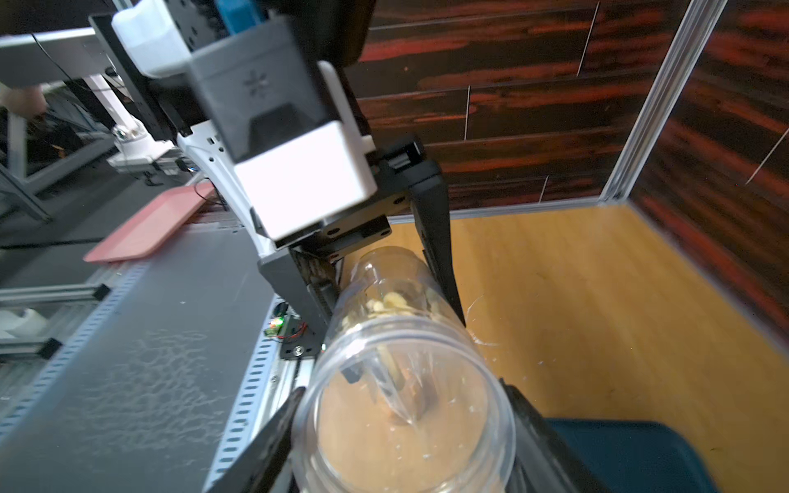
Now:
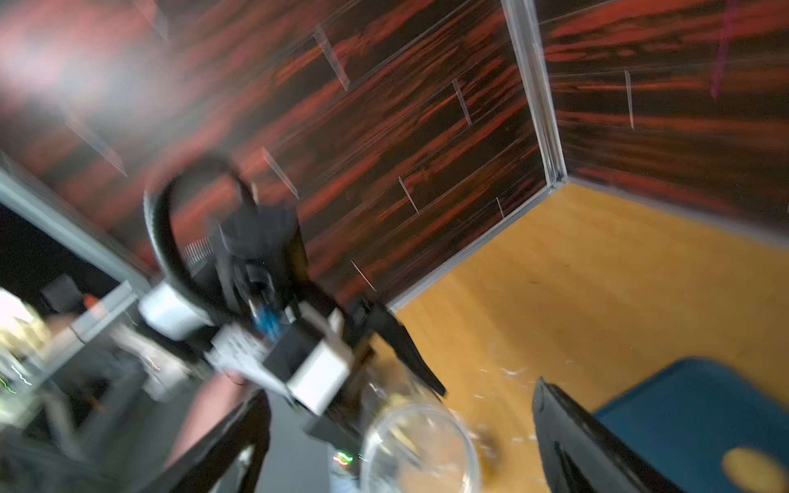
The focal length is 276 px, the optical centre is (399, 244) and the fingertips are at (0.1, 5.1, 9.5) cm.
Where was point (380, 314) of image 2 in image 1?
[431, 170]
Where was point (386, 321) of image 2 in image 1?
[436, 185]
